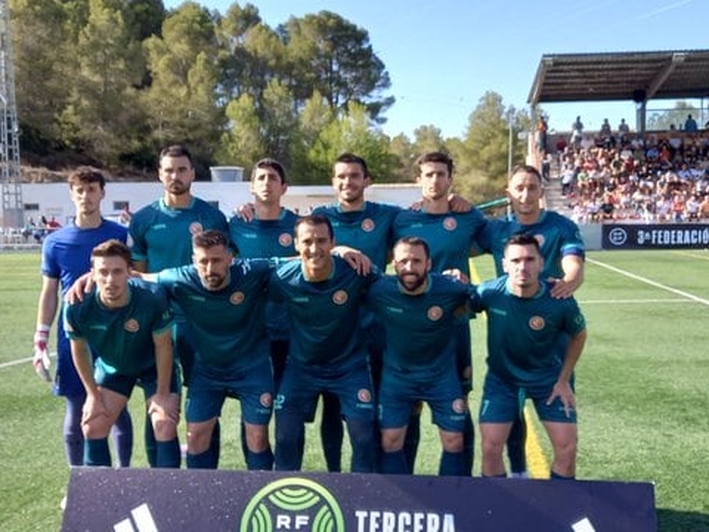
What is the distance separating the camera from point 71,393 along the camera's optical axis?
14.5 feet

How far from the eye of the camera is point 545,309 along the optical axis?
4007mm

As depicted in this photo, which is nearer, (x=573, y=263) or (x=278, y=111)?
(x=573, y=263)

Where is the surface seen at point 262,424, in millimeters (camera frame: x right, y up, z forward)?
(-525, -902, 4115)

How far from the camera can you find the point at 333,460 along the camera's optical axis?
14.7ft

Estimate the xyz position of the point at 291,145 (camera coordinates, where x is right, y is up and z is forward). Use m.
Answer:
(-5.12, 9.79, 59.86)

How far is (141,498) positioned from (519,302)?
2.20m

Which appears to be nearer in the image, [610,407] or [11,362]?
[610,407]

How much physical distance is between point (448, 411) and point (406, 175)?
72003 millimetres

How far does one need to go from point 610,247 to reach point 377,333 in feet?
79.6

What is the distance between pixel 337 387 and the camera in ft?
13.5

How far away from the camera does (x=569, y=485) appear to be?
3302mm

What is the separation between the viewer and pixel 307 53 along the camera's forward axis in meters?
69.7

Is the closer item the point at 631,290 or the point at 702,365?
the point at 702,365

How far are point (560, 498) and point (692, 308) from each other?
33.0 ft

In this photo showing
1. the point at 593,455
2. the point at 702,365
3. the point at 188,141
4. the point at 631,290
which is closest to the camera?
the point at 593,455

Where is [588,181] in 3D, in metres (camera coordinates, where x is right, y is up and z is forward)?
(10.62, 3.84, 33.46)

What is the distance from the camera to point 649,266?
20.1 meters

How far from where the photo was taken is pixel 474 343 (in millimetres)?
9730

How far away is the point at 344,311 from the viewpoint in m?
4.10

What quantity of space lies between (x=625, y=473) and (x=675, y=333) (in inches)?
230

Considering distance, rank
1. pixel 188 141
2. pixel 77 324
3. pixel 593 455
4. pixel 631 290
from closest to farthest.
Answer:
pixel 77 324
pixel 593 455
pixel 631 290
pixel 188 141

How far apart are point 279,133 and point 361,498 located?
193ft
